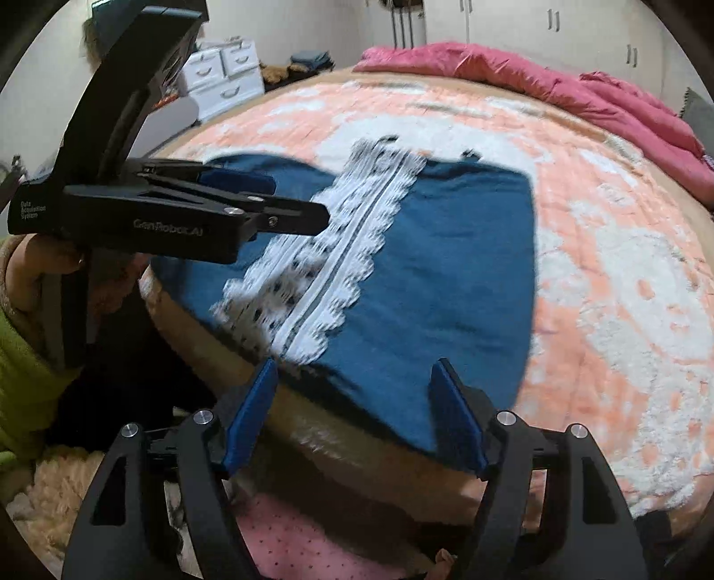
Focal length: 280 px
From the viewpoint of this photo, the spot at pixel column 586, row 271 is 15.7 centimeters away.
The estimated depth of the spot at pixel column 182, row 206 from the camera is 7.9 centimeters.
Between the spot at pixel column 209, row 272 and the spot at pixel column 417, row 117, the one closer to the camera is the spot at pixel column 209, row 272.
